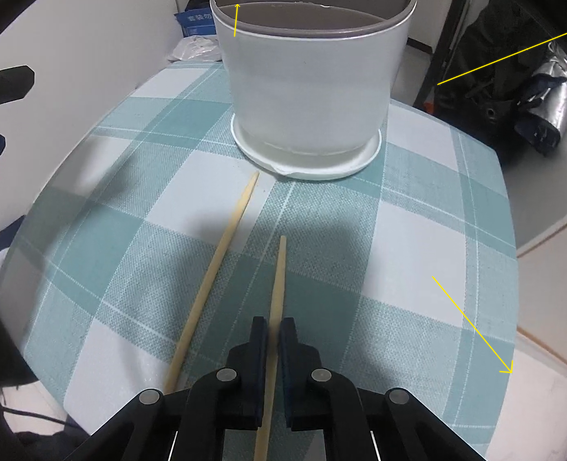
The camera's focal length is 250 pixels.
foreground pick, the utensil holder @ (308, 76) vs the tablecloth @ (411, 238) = The utensil holder
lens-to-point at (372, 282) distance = 0.136 m
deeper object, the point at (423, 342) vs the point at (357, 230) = The point at (357, 230)
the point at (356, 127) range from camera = 0.133 m
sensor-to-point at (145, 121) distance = 0.207 m
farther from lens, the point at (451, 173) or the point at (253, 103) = The point at (451, 173)
